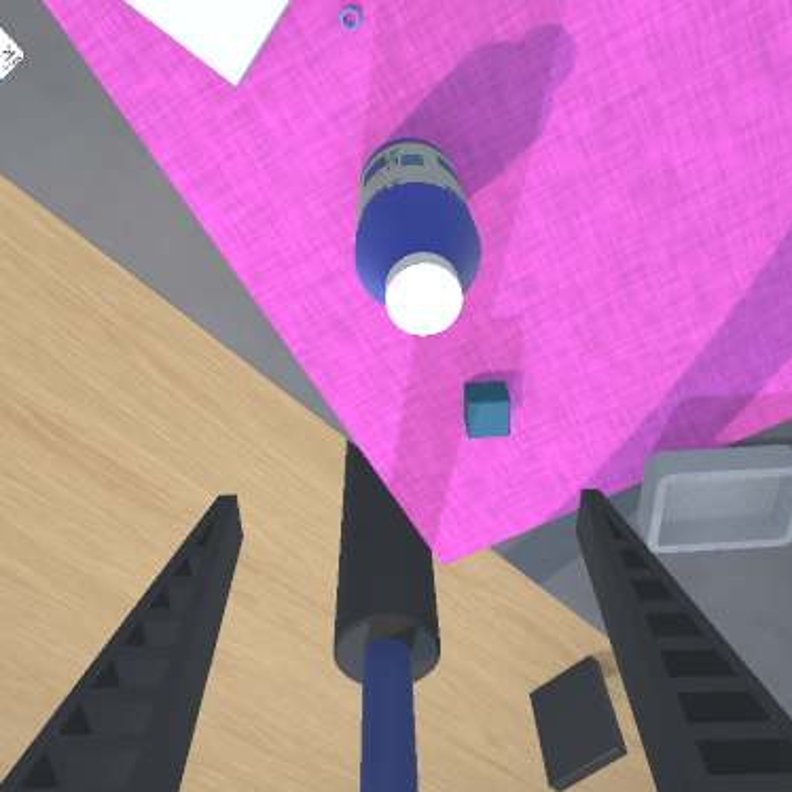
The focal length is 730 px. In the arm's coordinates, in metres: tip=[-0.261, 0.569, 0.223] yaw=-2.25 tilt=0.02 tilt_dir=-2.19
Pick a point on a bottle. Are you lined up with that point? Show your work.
Bottle: pixel (416, 236)
Where the gripper would land: (395, 281)
Offset right in the image ~ 0.009 m
Offset up in the image ~ 0.009 m
Image right, in the arm's axes = (cos(yaw), sin(yaw)) = (cos(-2.25), sin(-2.25)) = (-0.628, -0.778)
Image up, in the arm's axes = (-sin(yaw), cos(yaw)) = (0.778, -0.628)
Move = offset right * image right + offset up * image up = 0.009 * (-0.628, -0.778) + 0.009 * (0.778, -0.628) = (0.001, -0.013) m
Target = tip + move = (-0.261, 0.569) + (0.001, -0.013) = (-0.260, 0.556) m
Length of the move = sqrt(0.001**2 + (-0.013)**2) = 0.013 m
Lined up (within 0.02 m)? 0.013 < 0.02, so yes
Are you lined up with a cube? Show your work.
Cube: pixel (486, 409)
Where the gripper would land: (395, 281)
Offset right in the image ~ 0.061 m
Offset up in the image ~ -0.145 m
Image right, in the arm's axes = (cos(yaw), sin(yaw)) = (cos(-2.25), sin(-2.25)) = (-0.628, -0.778)
Image up, in the arm's axes = (-sin(yaw), cos(yaw)) = (0.778, -0.628)
Move = offset right * image right + offset up * image up = 0.061 * (-0.628, -0.778) + (-0.145) * (0.778, -0.628) = (-0.151, 0.044) m
Target = tip + move = (-0.261, 0.569) + (-0.151, 0.044) = (-0.412, 0.613) m
Length of the move = sqrt((-0.151)**2 + 0.044**2) = 0.157 m
Lined up (within 0.02 m)? 0.157 >= 0.02, so no
